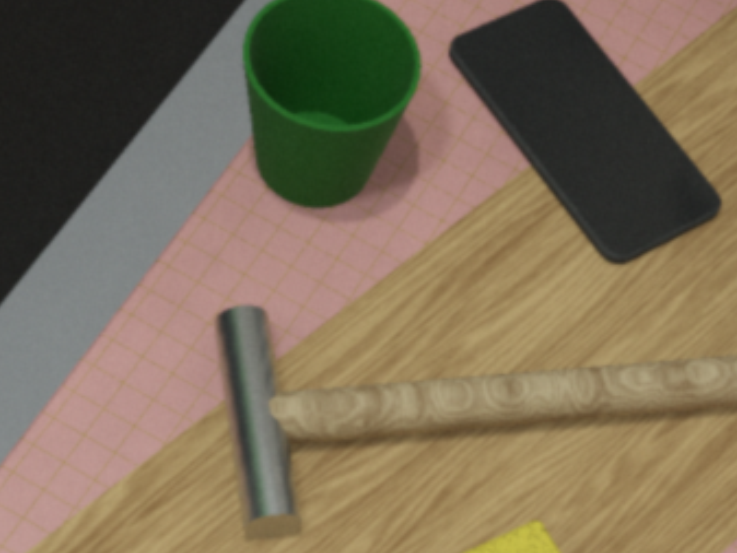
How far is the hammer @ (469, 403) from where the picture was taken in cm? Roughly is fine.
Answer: It's 95 centimetres away.
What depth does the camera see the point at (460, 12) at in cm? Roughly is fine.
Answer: About 110 centimetres from the camera.
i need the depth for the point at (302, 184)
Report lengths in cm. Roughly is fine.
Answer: Close to 100 centimetres.
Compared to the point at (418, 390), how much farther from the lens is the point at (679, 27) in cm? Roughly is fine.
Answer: 17 centimetres farther.
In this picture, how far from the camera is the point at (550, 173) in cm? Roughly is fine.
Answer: 104 centimetres from the camera.
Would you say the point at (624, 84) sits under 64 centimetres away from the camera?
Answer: no
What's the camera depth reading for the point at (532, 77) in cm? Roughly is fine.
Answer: Its depth is about 107 centimetres.
